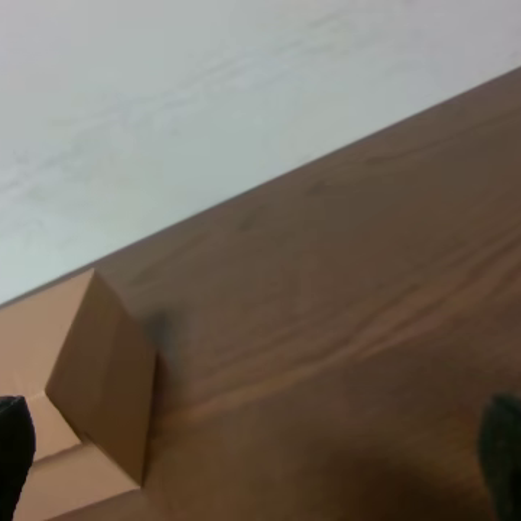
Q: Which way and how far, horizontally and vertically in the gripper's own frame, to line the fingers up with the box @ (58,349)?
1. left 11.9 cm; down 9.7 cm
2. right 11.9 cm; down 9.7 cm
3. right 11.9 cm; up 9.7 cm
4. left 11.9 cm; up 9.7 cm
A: 1
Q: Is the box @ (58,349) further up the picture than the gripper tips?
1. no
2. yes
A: 2
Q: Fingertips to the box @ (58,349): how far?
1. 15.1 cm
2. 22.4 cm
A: 2
